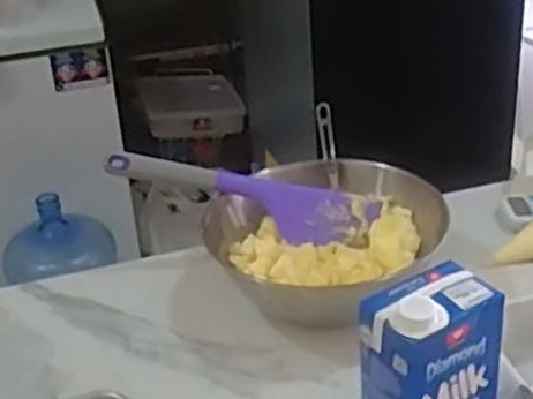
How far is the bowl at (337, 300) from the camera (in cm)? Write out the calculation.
Endpoints: (201, 224), (450, 224)
Real size ≈ 28.6 cm
Size in the image = 450 - 201 = 249 px
Focal length ≈ 820 px
Depth = focal length × real size / size in the image = 820 × 28.6 / 249 = 94.2 cm
